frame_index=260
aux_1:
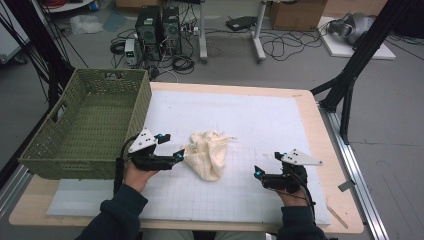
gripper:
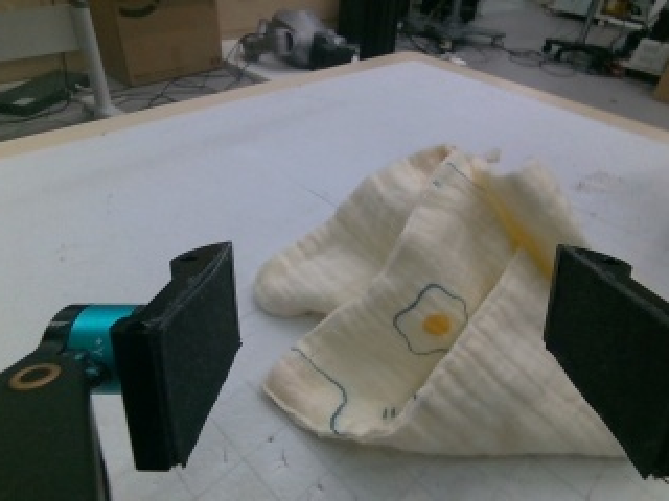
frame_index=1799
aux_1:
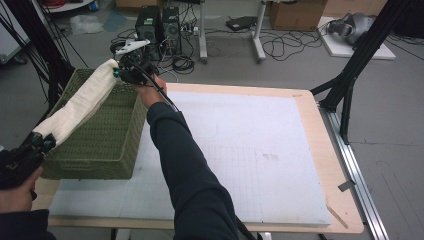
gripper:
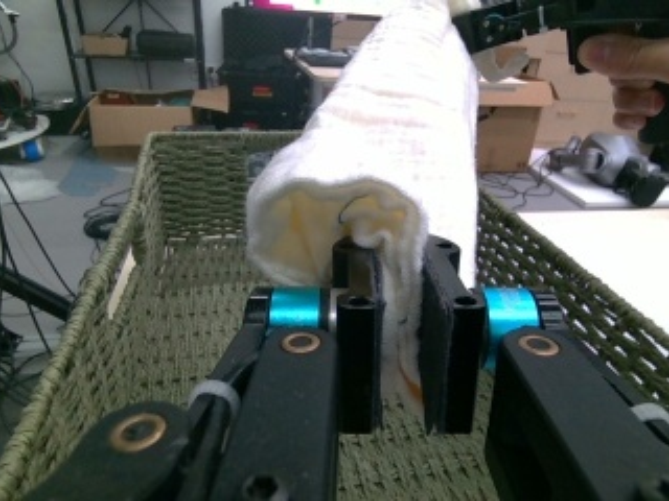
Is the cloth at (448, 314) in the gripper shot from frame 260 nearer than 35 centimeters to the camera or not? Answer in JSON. {"estimate": true}
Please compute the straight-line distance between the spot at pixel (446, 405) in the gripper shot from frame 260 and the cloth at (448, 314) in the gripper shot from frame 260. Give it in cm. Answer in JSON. {"estimate_cm": 3.7}
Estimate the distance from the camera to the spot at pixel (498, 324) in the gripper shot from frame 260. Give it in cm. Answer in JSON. {"estimate_cm": 16.5}
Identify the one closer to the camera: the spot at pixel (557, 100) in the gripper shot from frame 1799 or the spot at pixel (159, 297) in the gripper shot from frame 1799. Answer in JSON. {"estimate": "spot at pixel (159, 297) in the gripper shot from frame 1799"}
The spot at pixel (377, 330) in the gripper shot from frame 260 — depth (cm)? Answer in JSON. {"estimate_cm": 18.5}
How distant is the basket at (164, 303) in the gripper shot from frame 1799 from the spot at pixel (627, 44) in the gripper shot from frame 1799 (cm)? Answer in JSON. {"estimate_cm": 37.0}
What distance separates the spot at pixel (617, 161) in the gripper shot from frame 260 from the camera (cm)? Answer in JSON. {"estimate_cm": 38.4}
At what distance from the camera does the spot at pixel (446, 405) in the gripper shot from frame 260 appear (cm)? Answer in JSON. {"estimate_cm": 15.4}
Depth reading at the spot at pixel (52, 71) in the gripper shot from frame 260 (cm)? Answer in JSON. {"estimate_cm": 201.5}
